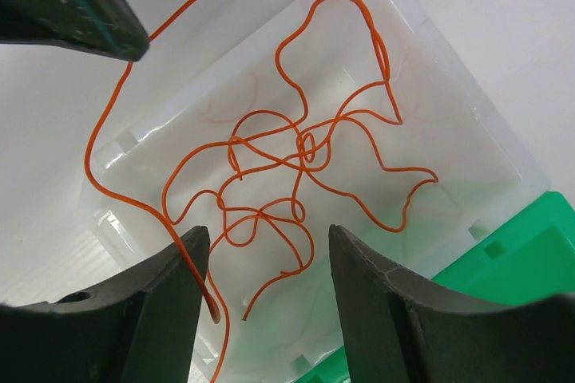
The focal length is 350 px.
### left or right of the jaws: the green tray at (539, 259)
The green tray at (539, 259)? right.

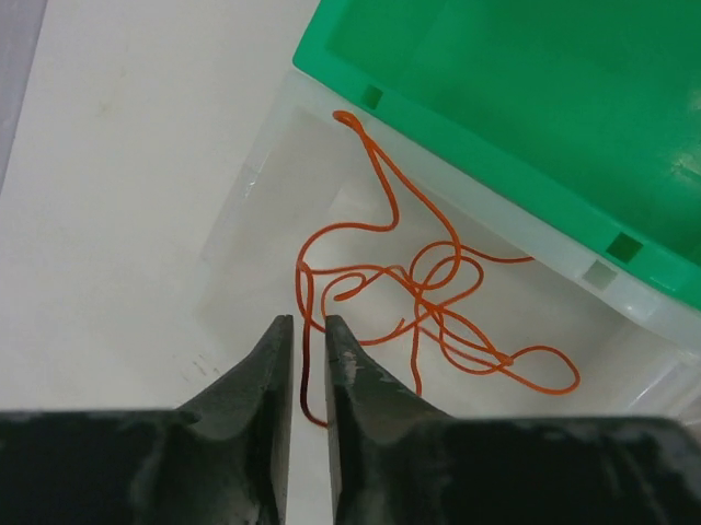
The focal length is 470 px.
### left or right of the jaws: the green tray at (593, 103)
The green tray at (593, 103)? right.

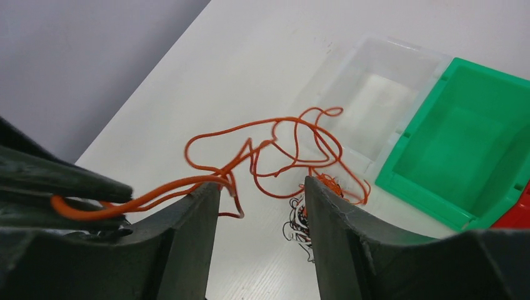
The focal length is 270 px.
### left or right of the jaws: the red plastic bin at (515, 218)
The red plastic bin at (515, 218)? right.

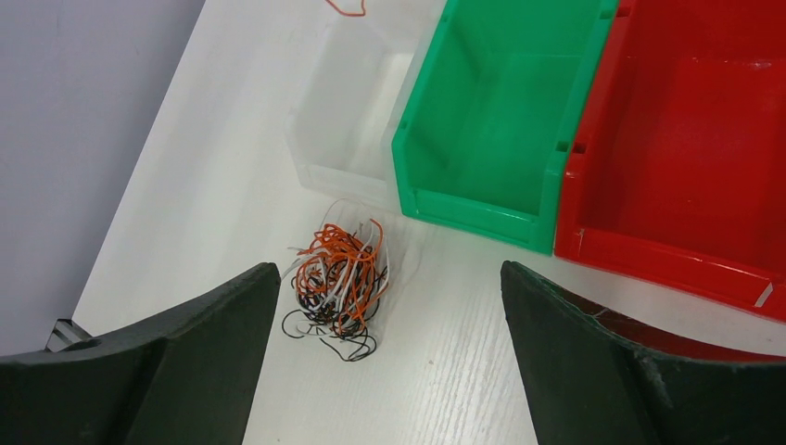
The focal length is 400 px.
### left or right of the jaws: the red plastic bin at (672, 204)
The red plastic bin at (672, 204)? right.

